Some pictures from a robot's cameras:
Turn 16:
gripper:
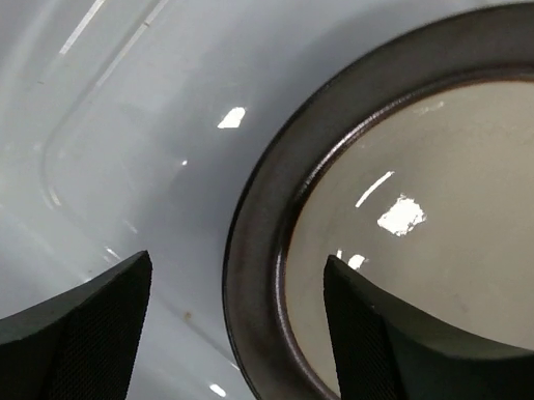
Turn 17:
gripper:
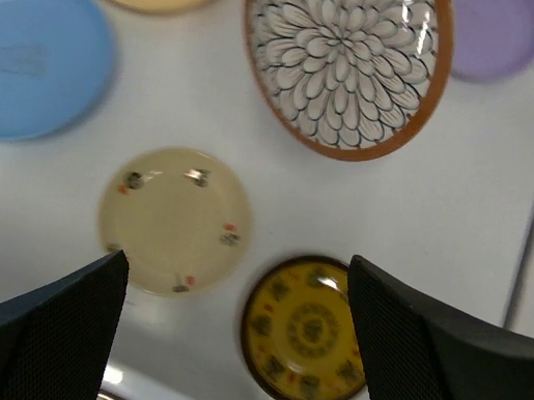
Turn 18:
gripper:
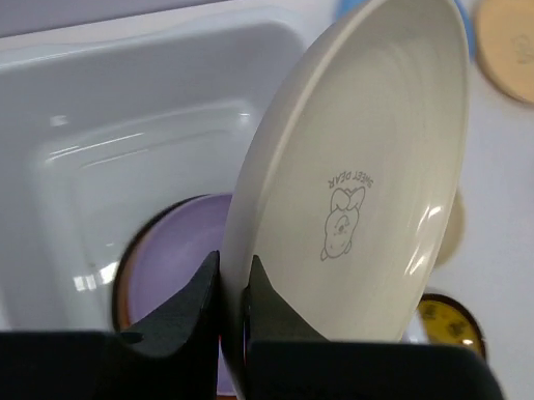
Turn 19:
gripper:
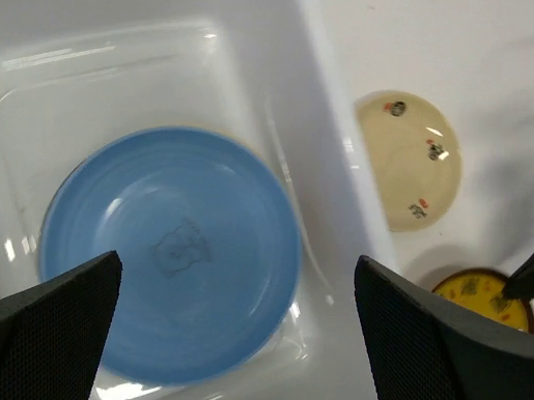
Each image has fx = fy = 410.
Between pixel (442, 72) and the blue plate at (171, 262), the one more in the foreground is the blue plate at (171, 262).
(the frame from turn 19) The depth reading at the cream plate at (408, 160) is 46cm.
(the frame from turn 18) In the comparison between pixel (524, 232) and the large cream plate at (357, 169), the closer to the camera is the large cream plate at (357, 169).
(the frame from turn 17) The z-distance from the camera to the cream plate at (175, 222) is 41cm.
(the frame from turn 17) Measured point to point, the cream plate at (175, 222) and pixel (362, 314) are 31cm apart.
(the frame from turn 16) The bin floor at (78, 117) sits 18cm from the camera.
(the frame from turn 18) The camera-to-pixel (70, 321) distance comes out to 39cm.
